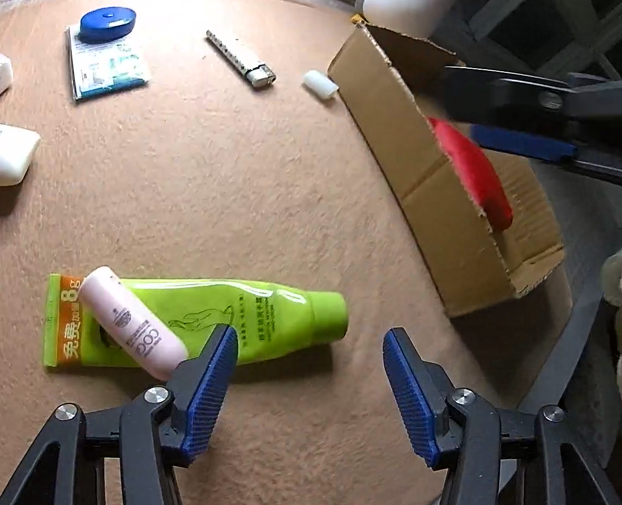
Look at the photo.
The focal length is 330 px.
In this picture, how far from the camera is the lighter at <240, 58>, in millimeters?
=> about 227 millimeters
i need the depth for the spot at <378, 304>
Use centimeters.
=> about 20.8 centimeters
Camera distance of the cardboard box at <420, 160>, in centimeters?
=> about 20.8 centimeters
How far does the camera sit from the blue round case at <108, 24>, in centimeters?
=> about 17.2 centimeters
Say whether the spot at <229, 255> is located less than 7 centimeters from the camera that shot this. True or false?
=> false
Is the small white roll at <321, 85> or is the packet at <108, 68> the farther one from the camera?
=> the small white roll
